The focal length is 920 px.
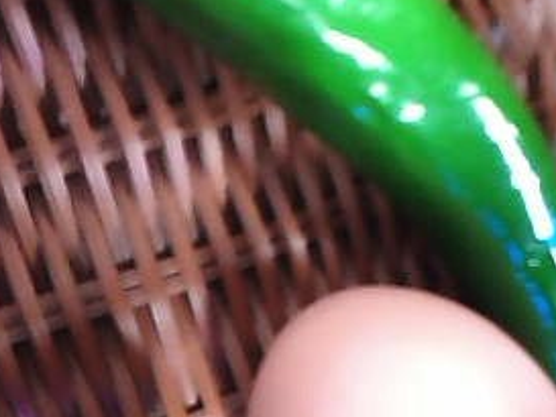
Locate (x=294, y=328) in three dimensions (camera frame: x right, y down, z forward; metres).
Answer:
(0.002, 0.016, 0.125)

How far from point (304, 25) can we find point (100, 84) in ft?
0.119

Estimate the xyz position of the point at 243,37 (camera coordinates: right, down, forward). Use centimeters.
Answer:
(-0.4, -2.1, 11.4)

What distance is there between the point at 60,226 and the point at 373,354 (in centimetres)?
4.8

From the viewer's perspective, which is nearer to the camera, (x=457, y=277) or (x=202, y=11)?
(x=202, y=11)

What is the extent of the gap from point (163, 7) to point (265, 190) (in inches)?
1.42

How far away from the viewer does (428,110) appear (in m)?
0.116

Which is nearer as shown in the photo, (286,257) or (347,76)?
(347,76)

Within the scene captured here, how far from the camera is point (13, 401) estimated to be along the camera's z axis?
135 mm

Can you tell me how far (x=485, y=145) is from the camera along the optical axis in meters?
0.119

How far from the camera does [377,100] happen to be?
0.379 feet

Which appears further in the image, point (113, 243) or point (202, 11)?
point (113, 243)

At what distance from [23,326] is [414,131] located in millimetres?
61

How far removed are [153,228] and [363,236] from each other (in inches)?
1.26

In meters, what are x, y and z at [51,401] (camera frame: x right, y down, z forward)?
(-0.031, 0.027, 0.136)

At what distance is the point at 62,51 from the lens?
134mm

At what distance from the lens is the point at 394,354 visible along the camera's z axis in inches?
4.57

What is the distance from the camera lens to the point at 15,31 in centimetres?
13.1

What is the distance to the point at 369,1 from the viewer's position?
0.362ft

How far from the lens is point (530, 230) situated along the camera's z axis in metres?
0.124
